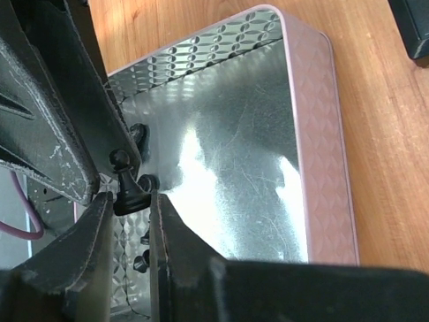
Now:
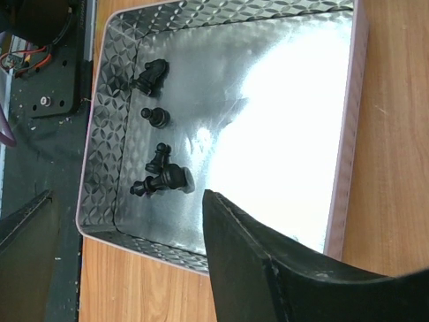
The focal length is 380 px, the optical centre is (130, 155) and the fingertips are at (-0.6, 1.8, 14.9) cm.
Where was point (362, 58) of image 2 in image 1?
[325, 83]
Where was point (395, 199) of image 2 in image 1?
[414, 246]
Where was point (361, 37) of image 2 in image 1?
[312, 61]
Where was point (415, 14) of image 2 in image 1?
[378, 17]
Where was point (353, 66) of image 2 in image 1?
[299, 98]
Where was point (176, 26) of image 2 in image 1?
[145, 86]
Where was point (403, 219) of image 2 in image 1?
out of view
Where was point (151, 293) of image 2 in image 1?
out of view
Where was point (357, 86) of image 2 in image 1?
[320, 118]
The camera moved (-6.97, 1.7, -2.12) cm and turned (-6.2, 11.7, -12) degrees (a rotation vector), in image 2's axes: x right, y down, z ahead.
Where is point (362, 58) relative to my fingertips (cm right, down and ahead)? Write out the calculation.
Same point in image 1: (325, 83)
Lens distortion: small
Corrected for the turn = (325, 83) rotated by (6.2, -11.7, 12) degrees = (252, 80)
Parallax in x = 252 - 362 = -110 px
Pixels from centre = 252 - 130 = 122 px
Depth = (focal length * move right - pixels from centre * move ahead) / parallax = (380 * (-6.97) - 122 * (-2.12)) / (-110) = (-2648.6 - (-258.64)) / (-110) = -2389.96 / (-110) = 21.7 cm
Right of the camera: about 13.4 cm
Down from the camera: about -5.6 cm
From the fingertips = (right, down, depth) - fingertips = (13.4, -5.6, 21.7) - (-0.6, 1.8, 14.9) = (14.0, -7.4, 6.8) cm
Would the fingertips close on that exact spot? no
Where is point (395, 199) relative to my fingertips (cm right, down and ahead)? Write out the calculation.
Same point in image 1: (414, 246)
Lens distortion: small
Corrected for the turn = (414, 246) rotated by (6.2, -11.7, 12) degrees = (286, 238)
Parallax in x = 286 - 395 = -109 px
Pixels from centre = 286 - 130 = 156 px
Depth = (focal length * move right - pixels from centre * move ahead) / parallax = (380 * (-6.97) - 156 * (-2.12)) / (-109) = (-2648.6 - (-330.72)) / (-109) = -2317.88 / (-109) = 21.3 cm
Right of the camera = (x - centre x) * depth / focal length = (395 - 130) * 21.3 / 380 = 14.9 cm
Down from the camera = (y - centre y) * depth / focal length = (199 - 155) * 21.3 / 380 = 2.5 cm
From the fingertips = (right, down, depth) - fingertips = (14.9, 2.5, 21.3) - (-0.6, 1.8, 14.9) = (15.5, 0.7, 6.4) cm
Would the fingertips close on that exact spot? no
